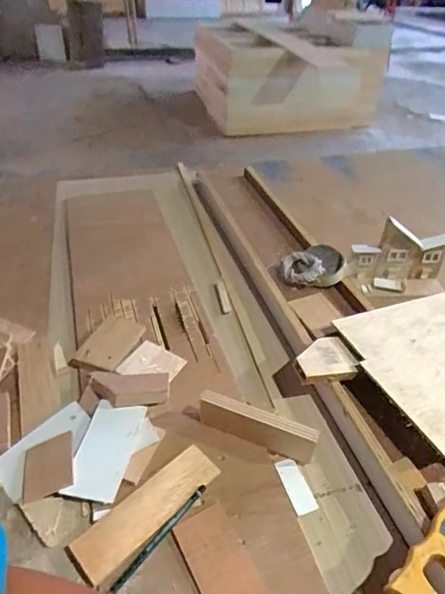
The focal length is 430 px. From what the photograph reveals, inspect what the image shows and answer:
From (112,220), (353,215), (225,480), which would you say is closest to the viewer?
(225,480)

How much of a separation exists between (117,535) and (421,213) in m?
1.03

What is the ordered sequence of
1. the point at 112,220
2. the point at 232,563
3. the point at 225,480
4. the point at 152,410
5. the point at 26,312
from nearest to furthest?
the point at 232,563
the point at 225,480
the point at 152,410
the point at 26,312
the point at 112,220

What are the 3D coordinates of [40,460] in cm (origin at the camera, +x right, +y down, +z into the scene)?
(-22.2, 19.9, 52.1)

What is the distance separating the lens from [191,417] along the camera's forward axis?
58.8 cm

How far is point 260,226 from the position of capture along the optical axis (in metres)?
1.03

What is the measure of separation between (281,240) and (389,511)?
25.45 inches

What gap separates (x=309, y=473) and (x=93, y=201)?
2.398 ft

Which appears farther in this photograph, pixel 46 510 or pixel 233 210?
pixel 233 210

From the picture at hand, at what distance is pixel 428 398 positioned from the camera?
1.889 ft

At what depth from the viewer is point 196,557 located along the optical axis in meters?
0.46

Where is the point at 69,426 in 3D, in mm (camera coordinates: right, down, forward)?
(-203, 171, 565)

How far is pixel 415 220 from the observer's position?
1.07 meters

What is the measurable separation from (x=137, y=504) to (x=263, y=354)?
300mm

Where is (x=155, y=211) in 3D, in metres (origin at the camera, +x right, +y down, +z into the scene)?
(-0.158, -0.201, 1.002)

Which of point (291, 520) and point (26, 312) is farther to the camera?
point (26, 312)

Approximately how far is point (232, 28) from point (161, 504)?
2.66m

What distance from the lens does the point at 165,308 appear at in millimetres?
754

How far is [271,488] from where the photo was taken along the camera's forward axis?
0.52 meters

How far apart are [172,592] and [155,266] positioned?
61.8 centimetres

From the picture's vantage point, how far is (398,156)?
1308mm

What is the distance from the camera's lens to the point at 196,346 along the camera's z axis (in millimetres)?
689

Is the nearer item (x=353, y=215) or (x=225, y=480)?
(x=225, y=480)
